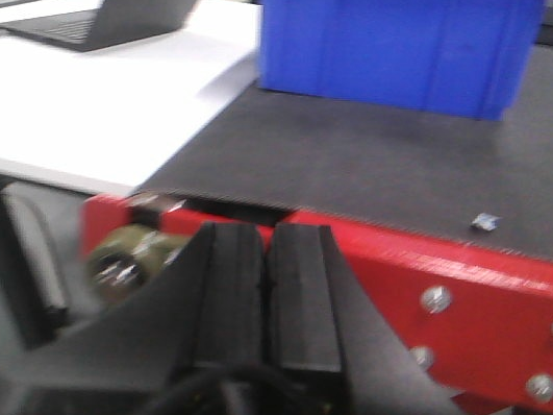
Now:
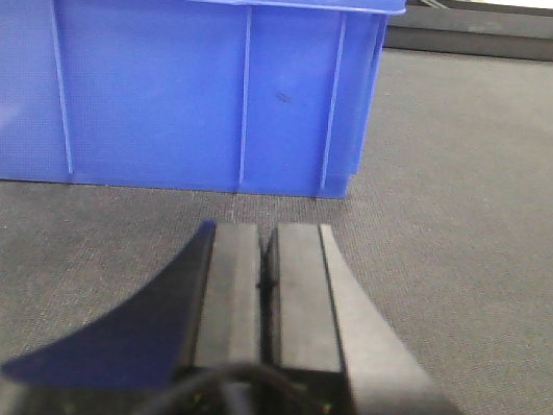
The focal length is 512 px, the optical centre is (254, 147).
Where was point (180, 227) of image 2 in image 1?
[393, 121]
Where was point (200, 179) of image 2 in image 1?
[402, 100]
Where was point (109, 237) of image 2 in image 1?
[353, 120]
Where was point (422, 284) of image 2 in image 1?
[550, 161]
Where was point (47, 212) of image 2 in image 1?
[314, 106]
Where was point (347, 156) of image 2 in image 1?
[505, 92]
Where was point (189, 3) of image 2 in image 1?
out of view
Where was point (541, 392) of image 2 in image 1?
out of view
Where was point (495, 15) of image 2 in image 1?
out of view
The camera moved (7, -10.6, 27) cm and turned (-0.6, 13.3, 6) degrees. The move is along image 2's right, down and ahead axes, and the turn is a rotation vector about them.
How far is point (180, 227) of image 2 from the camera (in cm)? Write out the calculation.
Match in image 1: (393, 121)
Lens distortion: small
With the camera's turn undone = (393, 121) rotated by (0.6, -13.3, -6) degrees = (268, 109)
Parallax in y = 109 - 227 = -118 px
Pixels from centre = 109 - 147 = -38 px
Depth = (focal length * move down - pixels from centre * move ahead) / parallax = (512 * (-10.6) - (-38) * 27) / (-118) = (-5427.2 - (-1026)) / (-118) = -4401.2 / (-118) = 37.3 cm
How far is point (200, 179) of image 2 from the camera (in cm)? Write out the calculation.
Match in image 1: (402, 100)
Lens distortion: small
With the camera's turn undone = (402, 100) rotated by (0.6, -13.3, -6) degrees = (274, 88)
Parallax in y = 88 - 179 = -91 px
Pixels from centre = 88 - 147 = -59 px
Depth = (focal length * move down - pixels from centre * move ahead) / parallax = (512 * (-10.6) - (-59) * 27) / (-91) = (-5427.2 - (-1593)) / (-91) = -3834.2 / (-91) = 42.1 cm
